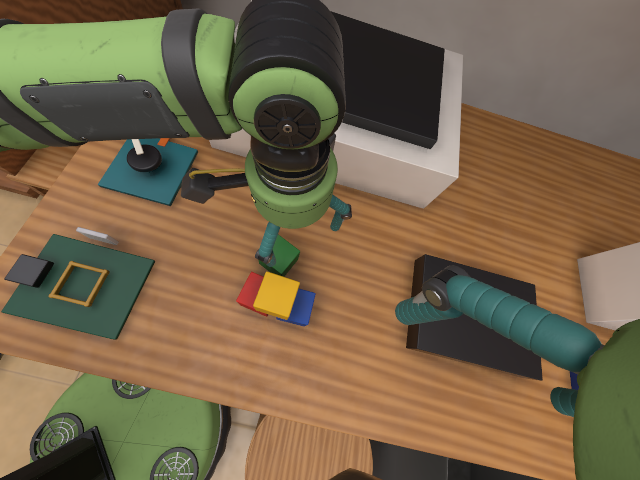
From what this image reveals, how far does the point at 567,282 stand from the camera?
0.62 metres

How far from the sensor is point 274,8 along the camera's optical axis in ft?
0.44

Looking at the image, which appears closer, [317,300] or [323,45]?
[323,45]

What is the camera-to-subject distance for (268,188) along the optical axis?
228 mm

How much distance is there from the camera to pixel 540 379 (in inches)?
18.96

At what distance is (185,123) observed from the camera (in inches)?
6.31

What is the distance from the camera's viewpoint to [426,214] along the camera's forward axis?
0.62 m

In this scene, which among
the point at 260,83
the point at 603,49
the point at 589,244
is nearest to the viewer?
the point at 260,83

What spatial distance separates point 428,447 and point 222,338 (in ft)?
1.30

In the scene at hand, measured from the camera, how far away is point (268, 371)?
1.509 feet

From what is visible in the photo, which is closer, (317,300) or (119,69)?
(119,69)

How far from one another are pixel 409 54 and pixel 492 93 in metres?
0.65

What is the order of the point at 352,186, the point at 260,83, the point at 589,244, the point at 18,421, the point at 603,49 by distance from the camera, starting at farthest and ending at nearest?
the point at 18,421
the point at 603,49
the point at 589,244
the point at 352,186
the point at 260,83

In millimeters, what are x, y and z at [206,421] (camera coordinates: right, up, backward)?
(-375, -599, -888)

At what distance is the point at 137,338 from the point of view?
44.7 centimetres

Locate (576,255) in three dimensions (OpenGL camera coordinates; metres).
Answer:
(0.616, -0.037, -0.647)

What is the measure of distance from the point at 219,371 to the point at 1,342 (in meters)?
0.33

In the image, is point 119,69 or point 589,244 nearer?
point 119,69

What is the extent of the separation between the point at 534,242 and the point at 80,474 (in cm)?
130.4

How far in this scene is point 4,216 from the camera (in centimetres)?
123.1

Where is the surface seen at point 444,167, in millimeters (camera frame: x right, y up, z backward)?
(235, 137, -509)

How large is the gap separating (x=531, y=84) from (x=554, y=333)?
1242 mm

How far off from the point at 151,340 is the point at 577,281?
0.90 meters
